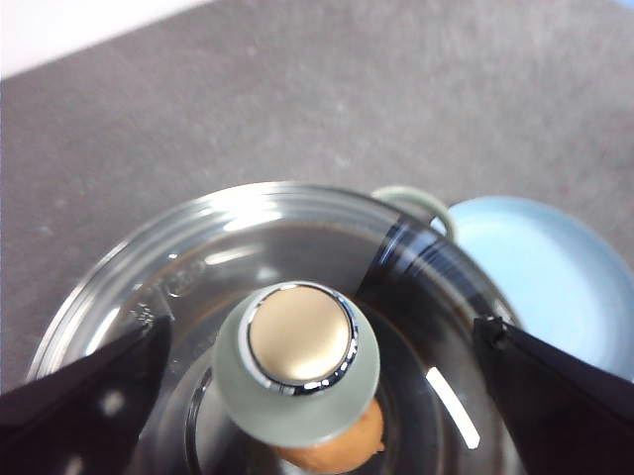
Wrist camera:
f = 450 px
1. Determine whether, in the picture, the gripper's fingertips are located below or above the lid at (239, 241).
Below.
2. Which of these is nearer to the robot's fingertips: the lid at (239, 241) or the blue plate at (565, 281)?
The lid.
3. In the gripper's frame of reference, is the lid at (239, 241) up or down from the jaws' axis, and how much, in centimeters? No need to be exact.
3 cm down.
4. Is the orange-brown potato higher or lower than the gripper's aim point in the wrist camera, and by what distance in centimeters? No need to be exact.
13 cm down.
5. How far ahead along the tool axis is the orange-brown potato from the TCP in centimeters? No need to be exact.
8 cm.
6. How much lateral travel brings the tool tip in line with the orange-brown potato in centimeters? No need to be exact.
1 cm to the right.
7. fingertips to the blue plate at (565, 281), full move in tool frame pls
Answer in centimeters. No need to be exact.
23 cm to the right, 12 cm down, 27 cm forward.
